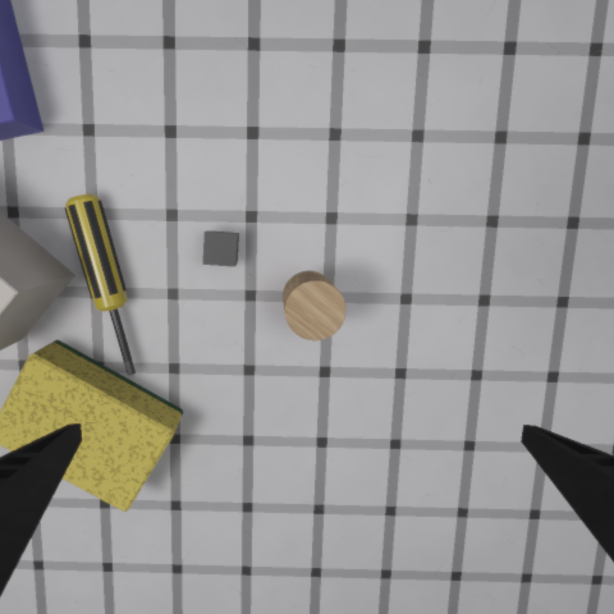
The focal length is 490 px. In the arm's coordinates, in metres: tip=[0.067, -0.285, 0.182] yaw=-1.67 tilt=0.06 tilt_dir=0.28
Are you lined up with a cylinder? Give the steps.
Cylinder: at (314, 306)
Spot straight below the gripper: (280, 285)
Gap right in the image ≈ 0.019 m
Gap up in the image ≈ -0.004 m
Image right, in the arm's axes = (cos(yaw), sin(yaw)) = (cos(-1.67), sin(-1.67)) = (-0.099, -0.995)
Image up, in the arm's axes = (-sin(yaw), cos(yaw)) = (0.995, -0.099)
Move = gap right × image right + gap up × image up = 0.019 × (-0.099, -0.995) + (-0.004) × (0.995, -0.099) = (-0.006, -0.019) m
Target = tip + move = (0.067, -0.285) + (-0.006, -0.019) = (0.061, -0.304) m
Length of the move = √((-0.006)² + (-0.019)²) = 0.01992 m
Lined up (within 0.02 m)? 0.01992 < 0.02, so yes
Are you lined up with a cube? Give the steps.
Cube: at (220, 248)
Spot straight below the gripper: (280, 285)
Gap right in the image ≈ -0.039 m
Gap up in the image ≈ 0.026 m
Image right, in the arm's axes = (cos(yaw), sin(yaw)) = (cos(-1.67), sin(-1.67)) = (-0.099, -0.995)
Image up, in the arm's axes = (-sin(yaw), cos(yaw)) = (0.995, -0.099)
Move = gap right × image right + gap up × image up = -0.039 × (-0.099, -0.995) + 0.026 × (0.995, -0.099) = (0.030, 0.036) m
Target = tip + move = (0.067, -0.285) + (0.030, 0.036) = (0.097, -0.249) m
Length of the move = √(0.030² + 0.036²) = 0.047 m
Lined up (within 0.02 m)? 0.047 ≥ 0.02, so no
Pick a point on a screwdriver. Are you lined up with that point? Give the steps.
Screwdriver: at (99, 262)
Spot straight below the gripper: (280, 285)
Gap right in the image ≈ -0.118 m
Gap up in the image ≈ 0.016 m
Image right, in the arm's axes = (cos(yaw), sin(yaw)) = (cos(-1.67), sin(-1.67)) = (-0.099, -0.995)
Image up, in the arm's axes = (-sin(yaw), cos(yaw)) = (0.995, -0.099)
Move = gap right × image right + gap up × image up = -0.118 × (-0.099, -0.995) + 0.016 × (0.995, -0.099) = (0.028, 0.116) m
Target = tip + move = (0.067, -0.285) + (0.028, 0.116) = (0.095, -0.169) m
Length of the move = √(0.028² + 0.116²) = 0.119 m
Lined up (within 0.02 m)? 0.119 ≥ 0.02, so no
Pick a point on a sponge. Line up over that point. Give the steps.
Sponge: at (105, 416)
Spot straight below the gripper: (280, 285)
Gap right in the image ≈ -0.113 m
Gap up in the image ≈ -0.082 m
Image right, in the arm's axes = (cos(yaw), sin(yaw)) = (cos(-1.67), sin(-1.67)) = (-0.099, -0.995)
Image up, in the arm's axes = (-sin(yaw), cos(yaw)) = (0.995, -0.099)
Move = gap right × image right + gap up × image up = -0.113 × (-0.099, -0.995) + (-0.082) × (0.995, -0.099) = (-0.070, 0.121) m
Target = tip + move = (0.067, -0.285) + (-0.070, 0.121) = (-0.003, -0.164) m
Length of the move = √((-0.070)² + 0.121²) = 0.140 m
Lined up before the move (within 0.02 m)? 0.140 ≥ 0.02, so no
